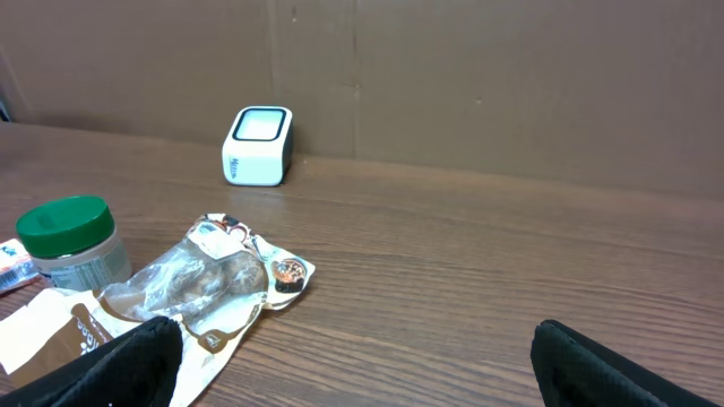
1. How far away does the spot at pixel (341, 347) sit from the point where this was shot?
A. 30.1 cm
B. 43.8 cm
A.
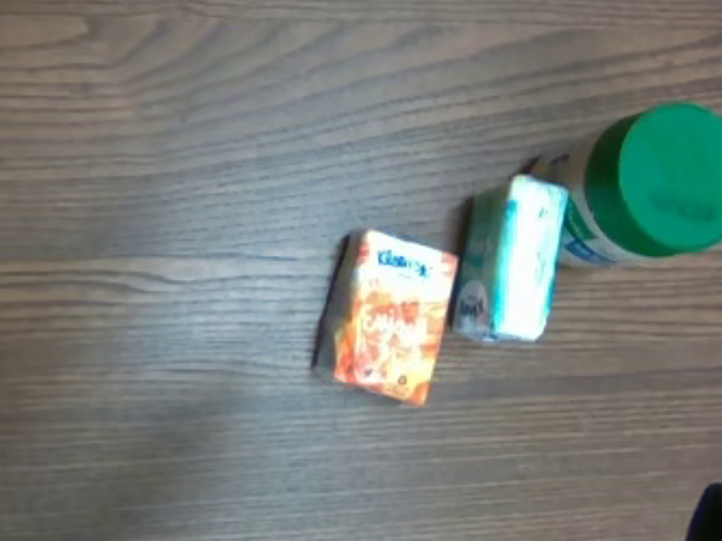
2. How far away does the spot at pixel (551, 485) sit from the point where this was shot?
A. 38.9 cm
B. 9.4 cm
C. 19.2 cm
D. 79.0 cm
A.
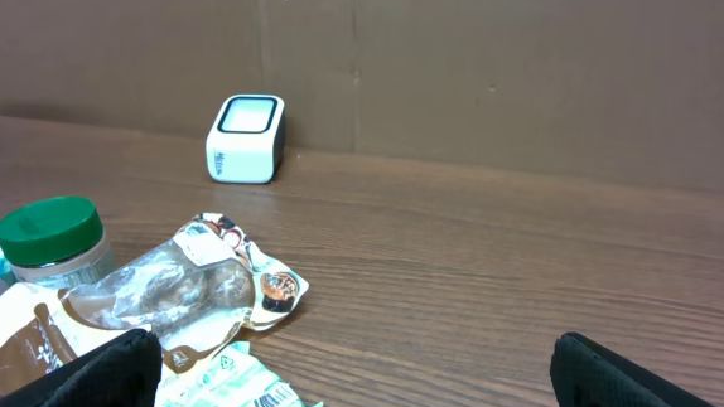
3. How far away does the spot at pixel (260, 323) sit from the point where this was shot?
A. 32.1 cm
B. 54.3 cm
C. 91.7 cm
A.
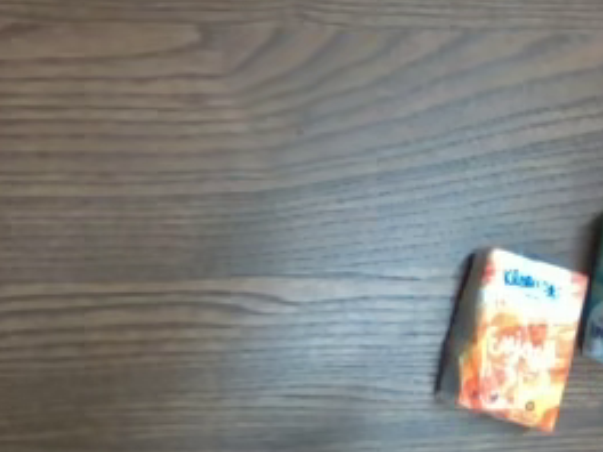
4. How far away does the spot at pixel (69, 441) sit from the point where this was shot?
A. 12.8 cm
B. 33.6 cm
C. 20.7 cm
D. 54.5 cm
B.
